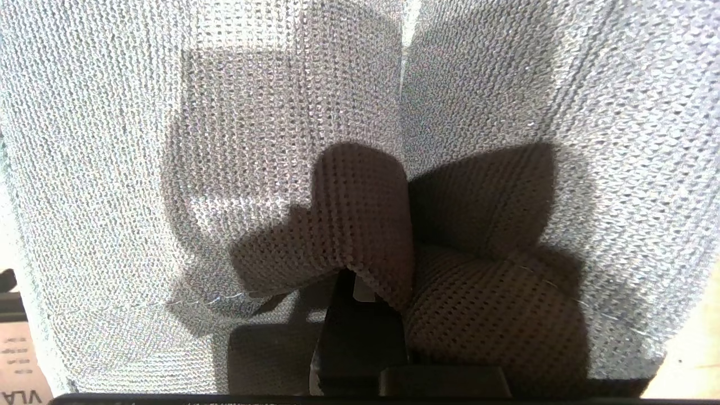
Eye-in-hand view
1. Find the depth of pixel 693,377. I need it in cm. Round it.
56 centimeters
